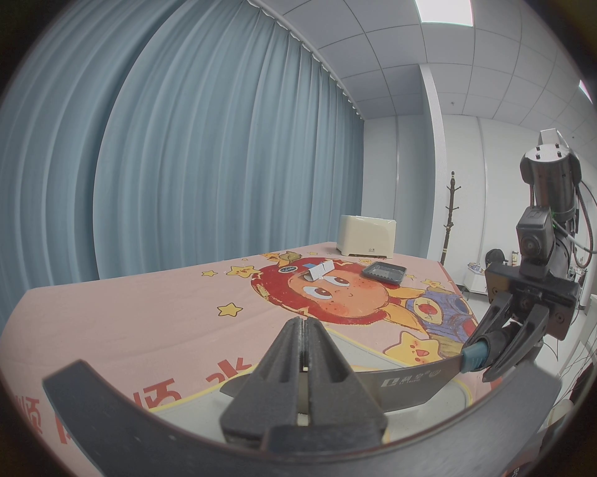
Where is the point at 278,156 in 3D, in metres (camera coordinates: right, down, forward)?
(-0.158, -0.633, 1.161)

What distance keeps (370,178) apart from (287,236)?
214.7 cm

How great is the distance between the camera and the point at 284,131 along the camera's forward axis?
1155mm

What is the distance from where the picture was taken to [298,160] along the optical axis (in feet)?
4.372

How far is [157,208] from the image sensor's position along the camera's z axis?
63.4cm

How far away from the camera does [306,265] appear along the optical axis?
1.508 feet

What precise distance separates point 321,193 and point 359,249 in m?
1.216

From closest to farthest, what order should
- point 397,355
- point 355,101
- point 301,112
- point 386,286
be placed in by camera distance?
point 397,355
point 386,286
point 301,112
point 355,101

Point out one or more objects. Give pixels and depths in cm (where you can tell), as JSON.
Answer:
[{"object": "dark plate", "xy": [386, 272], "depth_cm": 42.7}, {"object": "knife", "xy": [410, 385]}, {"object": "cream toaster", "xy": [367, 236], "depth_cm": 60.0}]

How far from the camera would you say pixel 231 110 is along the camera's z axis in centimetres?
79.5

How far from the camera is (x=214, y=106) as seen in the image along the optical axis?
719mm

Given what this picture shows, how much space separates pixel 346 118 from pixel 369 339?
8.834ft

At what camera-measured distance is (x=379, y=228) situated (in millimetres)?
597

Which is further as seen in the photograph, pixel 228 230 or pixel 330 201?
pixel 330 201

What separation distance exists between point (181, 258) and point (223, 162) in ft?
1.937

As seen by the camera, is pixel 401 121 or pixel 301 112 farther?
pixel 401 121

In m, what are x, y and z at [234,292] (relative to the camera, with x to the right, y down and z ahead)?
(-0.116, 0.098, 0.272)

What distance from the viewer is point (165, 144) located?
59.9 centimetres
